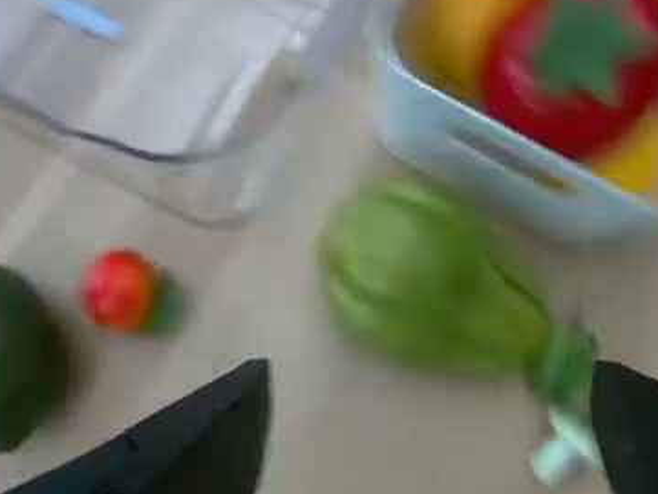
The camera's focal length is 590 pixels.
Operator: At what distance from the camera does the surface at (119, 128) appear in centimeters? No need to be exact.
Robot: 28
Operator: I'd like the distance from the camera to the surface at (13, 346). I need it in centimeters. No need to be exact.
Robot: 22
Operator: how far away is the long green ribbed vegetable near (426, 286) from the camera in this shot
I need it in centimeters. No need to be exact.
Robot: 22
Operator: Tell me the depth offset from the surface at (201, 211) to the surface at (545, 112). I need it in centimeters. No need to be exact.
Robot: -8
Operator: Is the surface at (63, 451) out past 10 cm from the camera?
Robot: Yes.
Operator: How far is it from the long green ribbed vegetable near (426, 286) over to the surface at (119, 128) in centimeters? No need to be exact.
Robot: 16
